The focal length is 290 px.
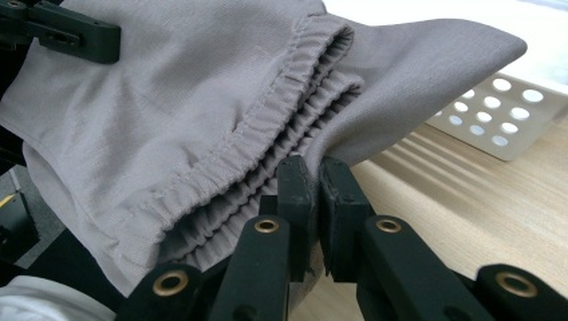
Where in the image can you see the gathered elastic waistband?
(268, 134)

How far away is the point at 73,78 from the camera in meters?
0.169

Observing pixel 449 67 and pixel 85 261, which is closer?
pixel 449 67

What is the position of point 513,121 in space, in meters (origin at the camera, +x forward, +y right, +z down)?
(0.171, 0.137, -0.024)

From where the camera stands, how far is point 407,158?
22.3cm

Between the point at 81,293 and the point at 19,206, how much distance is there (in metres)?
1.180

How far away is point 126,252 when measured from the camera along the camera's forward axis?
103 millimetres

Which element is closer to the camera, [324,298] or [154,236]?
[154,236]

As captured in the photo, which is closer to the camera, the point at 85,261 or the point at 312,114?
the point at 312,114

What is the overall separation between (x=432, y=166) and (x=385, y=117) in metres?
0.139

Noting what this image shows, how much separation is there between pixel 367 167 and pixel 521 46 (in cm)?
13.9

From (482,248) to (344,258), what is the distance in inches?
6.14

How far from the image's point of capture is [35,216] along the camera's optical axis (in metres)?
1.141

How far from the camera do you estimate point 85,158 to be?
0.148 metres

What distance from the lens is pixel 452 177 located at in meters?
0.210

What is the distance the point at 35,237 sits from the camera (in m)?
1.060

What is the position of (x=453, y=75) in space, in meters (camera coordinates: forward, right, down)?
(0.095, 0.056, -0.028)

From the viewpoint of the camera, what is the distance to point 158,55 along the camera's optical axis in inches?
6.55
